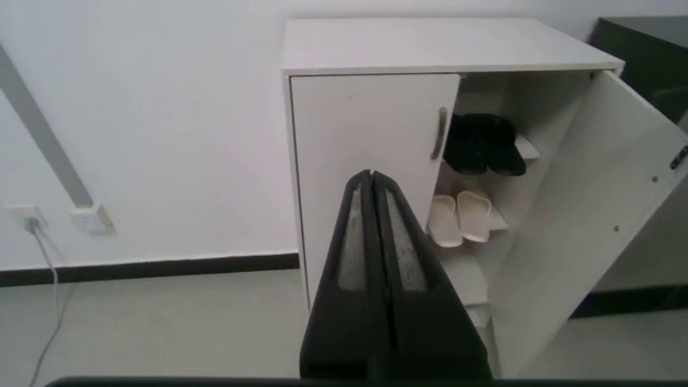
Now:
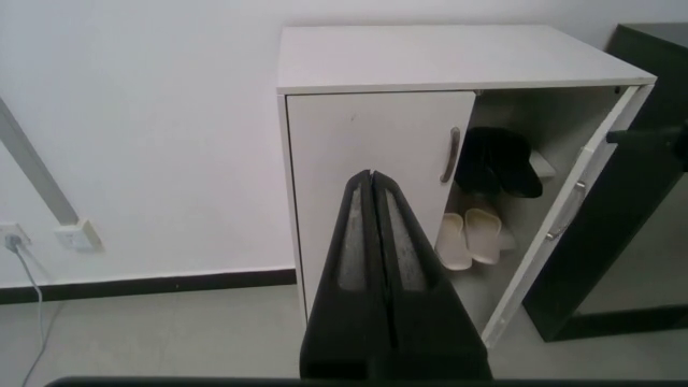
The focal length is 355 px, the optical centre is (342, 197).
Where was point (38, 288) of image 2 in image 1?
[54, 270]
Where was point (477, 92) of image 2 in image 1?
[462, 75]
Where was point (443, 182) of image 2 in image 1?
[433, 159]
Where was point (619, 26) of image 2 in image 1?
[600, 19]
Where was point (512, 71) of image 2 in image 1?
[494, 56]
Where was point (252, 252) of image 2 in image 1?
[256, 236]
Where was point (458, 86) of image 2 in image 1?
[444, 69]
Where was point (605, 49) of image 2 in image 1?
[586, 40]
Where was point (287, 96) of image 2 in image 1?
[291, 77]
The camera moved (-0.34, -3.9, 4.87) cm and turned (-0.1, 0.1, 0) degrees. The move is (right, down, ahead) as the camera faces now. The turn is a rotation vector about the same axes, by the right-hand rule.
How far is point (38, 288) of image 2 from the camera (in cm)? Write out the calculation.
Same point in image 1: (54, 270)
Lens distortion: small
Without the rotation = (54, 270) rotated by (0.1, -0.1, 0) degrees = (53, 269)
Shift in y = 269 - 288 = -19 px
Pixels from centre = 269 - 197 = 72 px
Depth = (focal length × move down - pixels from centre × move ahead) / shift = (355 × (-3.9) - 72 × 4.87) / (-19) = (-1384.5 - 350.64) / (-19) = -1735.14 / (-19) = 91.3 cm
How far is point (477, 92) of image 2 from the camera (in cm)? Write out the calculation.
Same point in image 1: (462, 75)
Lens distortion: small
Without the rotation = (462, 75) rotated by (0.1, -0.1, 0) degrees = (461, 74)
Shift in y = 74 - 92 = -18 px
Pixels from centre = 74 - 197 = -123 px
Depth = (focal length × move down - pixels from centre × move ahead) / shift = (355 × (-3.9) - (-123) × 4.87) / (-18) = (-1384.5 - (-599.01)) / (-18) = -785.49 / (-18) = 43.6 cm
